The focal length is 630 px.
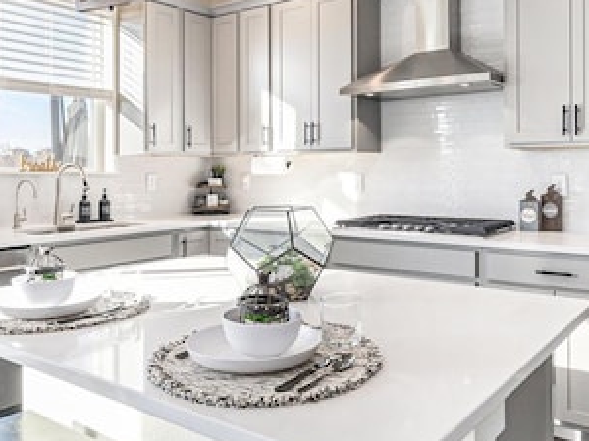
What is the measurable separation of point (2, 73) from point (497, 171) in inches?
118

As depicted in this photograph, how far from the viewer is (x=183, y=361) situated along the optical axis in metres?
1.15

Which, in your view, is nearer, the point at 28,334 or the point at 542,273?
the point at 28,334

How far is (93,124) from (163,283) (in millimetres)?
2716

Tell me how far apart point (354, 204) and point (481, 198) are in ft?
3.02

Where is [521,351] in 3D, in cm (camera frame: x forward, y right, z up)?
(118, 43, -25)

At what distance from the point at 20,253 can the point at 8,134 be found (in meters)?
1.00

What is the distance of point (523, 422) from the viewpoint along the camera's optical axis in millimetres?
1475

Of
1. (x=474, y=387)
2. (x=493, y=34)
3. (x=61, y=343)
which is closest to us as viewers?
(x=474, y=387)

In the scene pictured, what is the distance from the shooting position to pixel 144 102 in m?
4.21

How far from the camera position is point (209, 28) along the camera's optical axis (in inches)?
182

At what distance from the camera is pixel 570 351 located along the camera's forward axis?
114 inches

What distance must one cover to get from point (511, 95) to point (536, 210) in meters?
0.65

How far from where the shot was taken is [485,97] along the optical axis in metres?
3.66

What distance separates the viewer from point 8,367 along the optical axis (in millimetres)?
3304

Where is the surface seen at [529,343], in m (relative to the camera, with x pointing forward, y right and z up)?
(1.23, 0.46, -0.24)

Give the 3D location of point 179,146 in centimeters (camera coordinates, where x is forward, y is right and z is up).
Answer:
(446, -80, 53)

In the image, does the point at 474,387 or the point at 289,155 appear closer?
the point at 474,387

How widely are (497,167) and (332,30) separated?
1330mm

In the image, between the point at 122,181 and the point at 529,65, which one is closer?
the point at 529,65

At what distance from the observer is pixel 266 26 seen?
14.0 ft

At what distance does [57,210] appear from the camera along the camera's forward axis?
3.93 m

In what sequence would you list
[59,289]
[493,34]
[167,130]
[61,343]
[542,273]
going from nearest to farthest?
[61,343] < [59,289] < [542,273] < [493,34] < [167,130]
